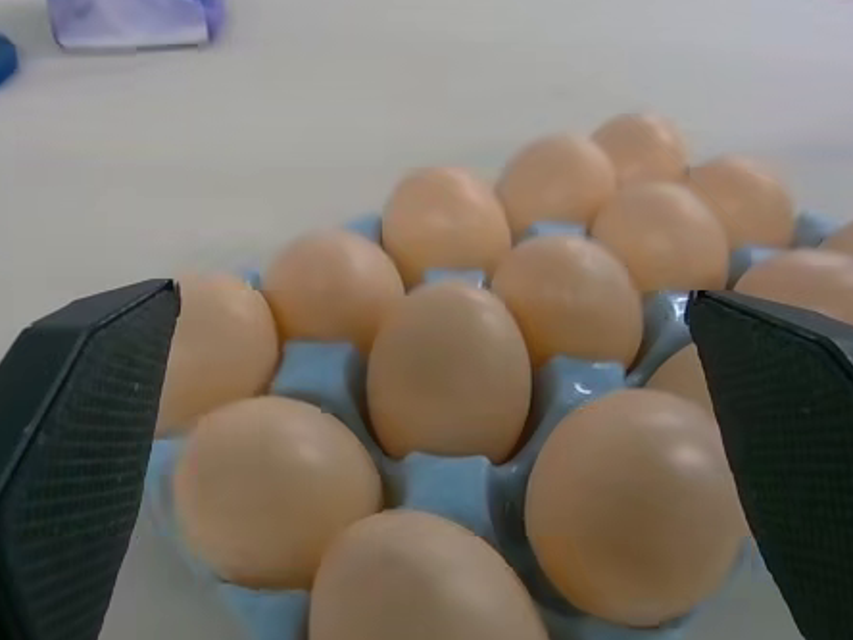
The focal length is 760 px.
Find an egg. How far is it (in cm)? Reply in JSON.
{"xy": [427, 629], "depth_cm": 10.8}
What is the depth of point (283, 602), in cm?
13.0
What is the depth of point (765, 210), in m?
0.22
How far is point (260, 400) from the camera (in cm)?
14.9
